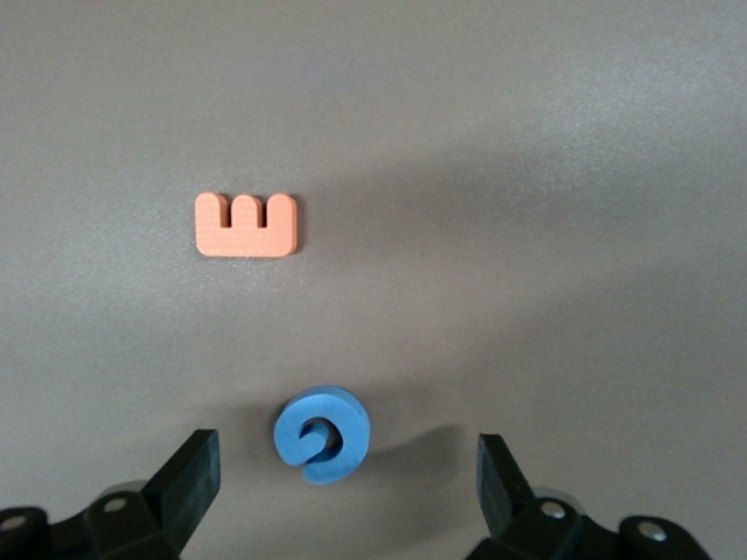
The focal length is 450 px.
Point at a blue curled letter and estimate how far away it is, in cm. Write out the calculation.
Pixel: (301, 431)
Endpoints: (290, 401), (356, 467)
Size in pixels = √((356 − 290)² + (467 − 401)²) = 93 px
Real size ≈ 3.2 cm
Depth = focal length × real size / size in pixels = 450 × 3.2 / 93 = 15.5 cm
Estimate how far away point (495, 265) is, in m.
0.15
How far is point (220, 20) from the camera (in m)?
0.14
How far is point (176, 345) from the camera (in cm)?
15.8
